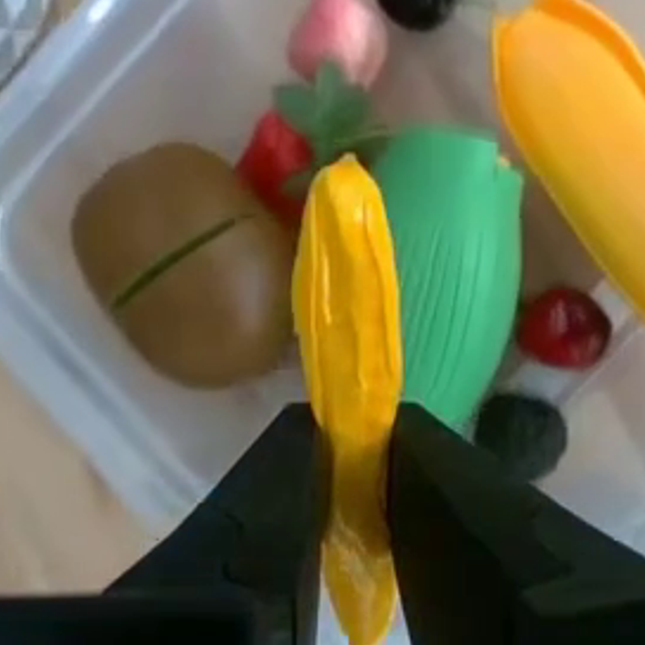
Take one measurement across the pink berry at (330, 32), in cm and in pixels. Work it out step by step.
True size ≈ 2.5 cm
Edges: (295, 27), (384, 41)
Size in pixels = √((384 − 295)² + (41 − 27)²) = 90 px
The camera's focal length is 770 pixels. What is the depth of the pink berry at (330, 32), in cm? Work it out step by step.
Depth = focal length × true size ÷ size in pixels = 770 × 2.5 ÷ 90 = 21.4 cm
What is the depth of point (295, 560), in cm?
6.4
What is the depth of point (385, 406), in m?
0.097
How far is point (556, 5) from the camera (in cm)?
18.1
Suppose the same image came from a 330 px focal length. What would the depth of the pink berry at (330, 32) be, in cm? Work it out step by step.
Depth = focal length × true size ÷ size in pixels = 330 × 2.5 ÷ 90 = 9.2 cm
